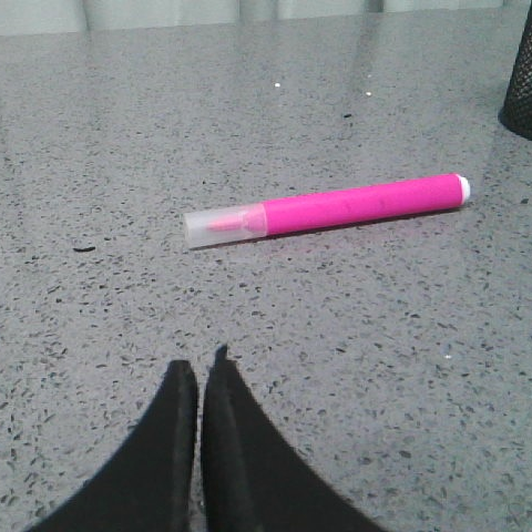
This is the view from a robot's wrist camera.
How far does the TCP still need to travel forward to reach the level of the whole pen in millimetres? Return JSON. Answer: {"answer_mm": 128}
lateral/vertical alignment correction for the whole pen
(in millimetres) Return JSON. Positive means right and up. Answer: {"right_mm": 59, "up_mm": 3}
